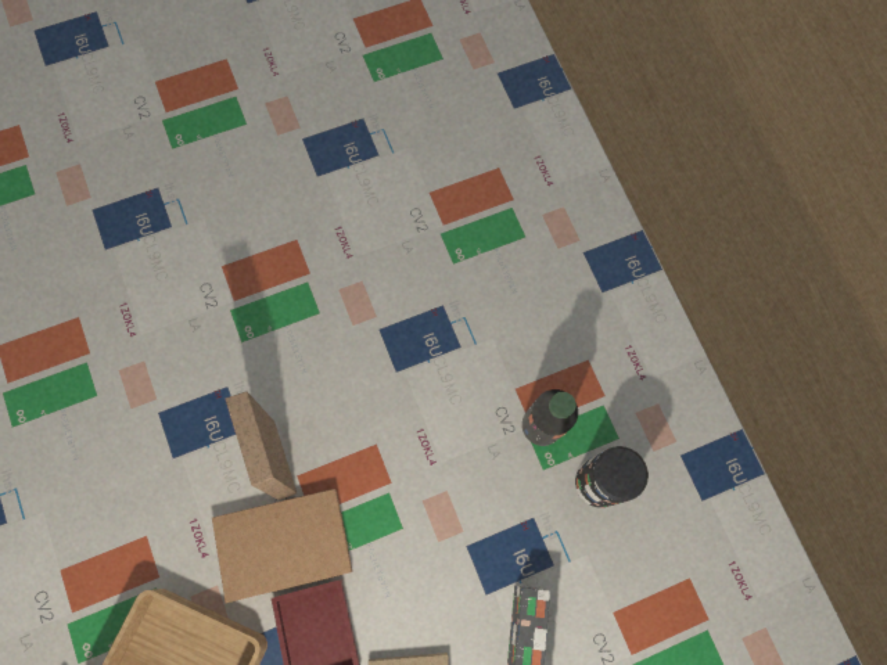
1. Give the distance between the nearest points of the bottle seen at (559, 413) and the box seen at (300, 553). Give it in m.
0.261 m.
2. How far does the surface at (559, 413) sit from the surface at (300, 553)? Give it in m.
0.372 m.
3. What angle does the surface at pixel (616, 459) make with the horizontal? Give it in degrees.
1 degree.
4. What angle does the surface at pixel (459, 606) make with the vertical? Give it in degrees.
90 degrees.
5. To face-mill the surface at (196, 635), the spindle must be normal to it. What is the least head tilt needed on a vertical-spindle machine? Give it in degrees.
0 degrees.
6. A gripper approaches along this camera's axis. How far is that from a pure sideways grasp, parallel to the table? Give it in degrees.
74 degrees.
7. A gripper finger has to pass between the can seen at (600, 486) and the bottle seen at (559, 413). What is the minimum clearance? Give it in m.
0.046 m.
